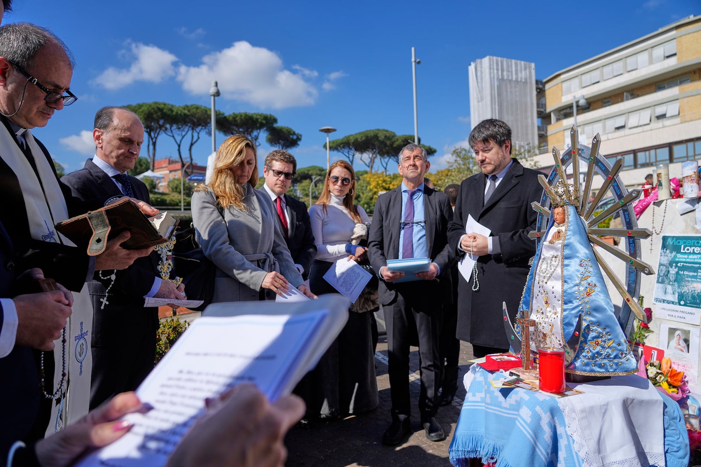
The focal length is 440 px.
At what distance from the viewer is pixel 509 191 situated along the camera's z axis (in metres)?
3.07

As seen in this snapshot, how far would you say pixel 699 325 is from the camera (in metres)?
3.43

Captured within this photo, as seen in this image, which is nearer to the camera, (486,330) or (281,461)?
(281,461)

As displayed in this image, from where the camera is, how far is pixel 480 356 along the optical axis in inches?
124

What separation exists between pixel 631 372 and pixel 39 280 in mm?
2386

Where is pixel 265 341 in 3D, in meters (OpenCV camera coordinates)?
(-0.13, 0.16, 0.66)

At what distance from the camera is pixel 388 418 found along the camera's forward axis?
3.83m

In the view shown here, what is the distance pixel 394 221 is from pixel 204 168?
6148 centimetres

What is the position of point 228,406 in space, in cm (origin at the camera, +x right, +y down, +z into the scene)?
(-16, 22, 58)

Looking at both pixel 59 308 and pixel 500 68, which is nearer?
pixel 59 308

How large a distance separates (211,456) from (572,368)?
1972 mm

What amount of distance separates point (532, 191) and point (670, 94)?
4068cm

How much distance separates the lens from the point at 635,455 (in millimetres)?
1890

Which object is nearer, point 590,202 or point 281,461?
point 281,461

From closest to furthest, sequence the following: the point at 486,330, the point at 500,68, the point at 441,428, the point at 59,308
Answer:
the point at 59,308 < the point at 486,330 < the point at 441,428 < the point at 500,68

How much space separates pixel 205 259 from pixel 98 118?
1.12m

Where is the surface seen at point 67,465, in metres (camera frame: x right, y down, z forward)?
(-0.46, 0.38, 0.72)

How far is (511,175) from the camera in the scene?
310 cm

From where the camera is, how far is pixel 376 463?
10.0 ft

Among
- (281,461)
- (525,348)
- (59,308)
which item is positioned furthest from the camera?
(525,348)

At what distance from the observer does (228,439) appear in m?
0.58

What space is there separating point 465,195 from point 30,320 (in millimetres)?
2845

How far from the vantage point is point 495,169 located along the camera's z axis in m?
3.20
